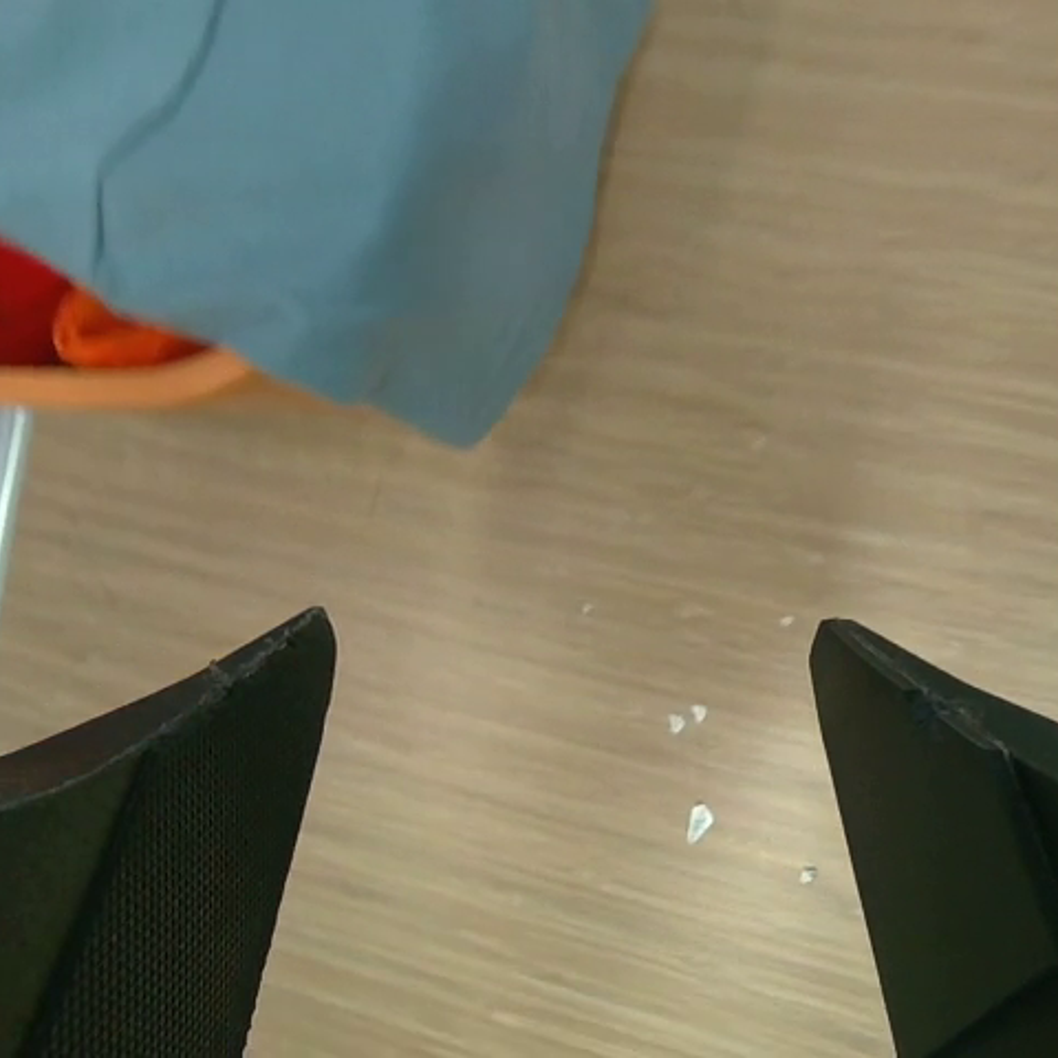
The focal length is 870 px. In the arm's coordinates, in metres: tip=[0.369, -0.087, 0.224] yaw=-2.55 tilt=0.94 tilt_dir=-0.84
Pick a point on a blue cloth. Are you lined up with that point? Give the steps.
Blue cloth: pixel (336, 188)
Spot straight below the gripper: (673, 605)
Error right in the image ~ -0.064 m
Error up in the image ~ 0.101 m
Image right, in the arm's axes = (cos(yaw), sin(yaw)) = (cos(-2.55), sin(-2.55)) = (-0.830, -0.558)
Image up, in the arm's axes = (-sin(yaw), cos(yaw)) = (0.558, -0.830)
Move = error right * image right + error up * image up = -0.064 * (-0.830, -0.558) + 0.101 * (0.558, -0.830) = (0.109, -0.048) m
Goal = tip + move = (0.369, -0.087) + (0.109, -0.048) = (0.478, -0.135) m
Distance to move = sqrt(0.109**2 + (-0.048)**2) = 0.119 m
Lined up (within 0.02 m)? 0.119 >= 0.02, so no
